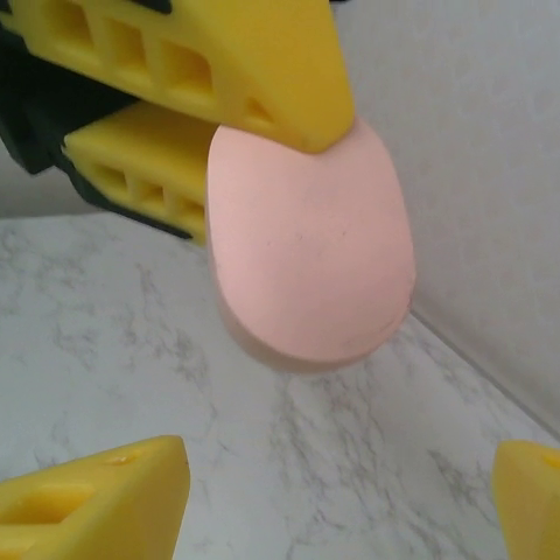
How wide is the peach-pink charging case where the fingers would close on it? 4.0 cm.
